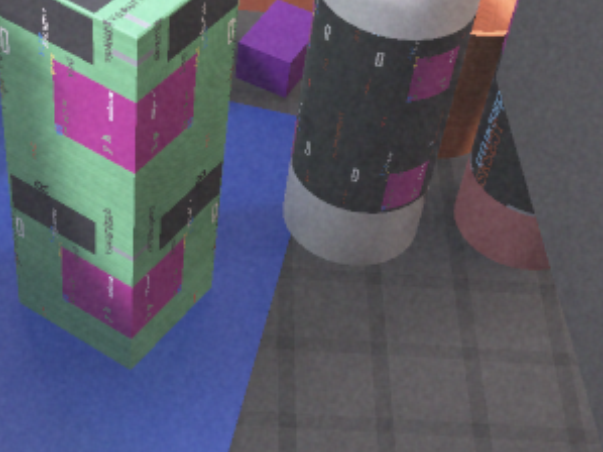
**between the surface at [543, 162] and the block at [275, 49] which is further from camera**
The block at [275, 49]

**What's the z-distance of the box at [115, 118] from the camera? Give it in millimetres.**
484 millimeters

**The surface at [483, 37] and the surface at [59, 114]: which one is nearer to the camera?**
The surface at [59, 114]

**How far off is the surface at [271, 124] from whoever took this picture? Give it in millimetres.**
732 millimeters

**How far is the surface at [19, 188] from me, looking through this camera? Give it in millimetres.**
552 millimeters

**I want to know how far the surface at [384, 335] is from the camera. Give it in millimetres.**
630 millimeters

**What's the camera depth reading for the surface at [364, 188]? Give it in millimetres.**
620 millimeters

